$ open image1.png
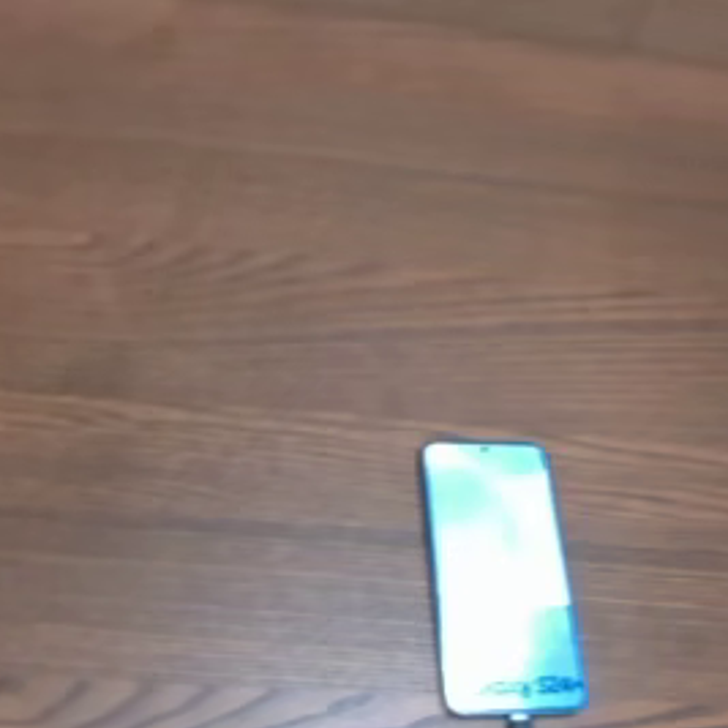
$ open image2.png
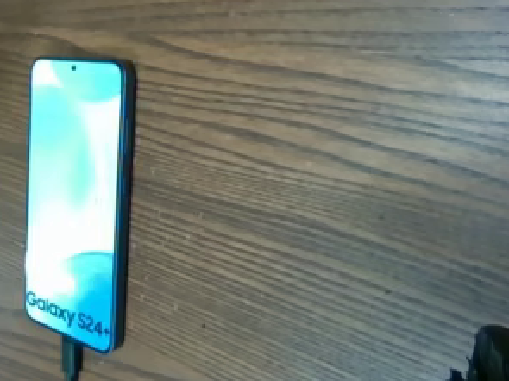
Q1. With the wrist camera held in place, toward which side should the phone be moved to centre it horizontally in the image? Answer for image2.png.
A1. right

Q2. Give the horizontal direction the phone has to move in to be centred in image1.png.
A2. left

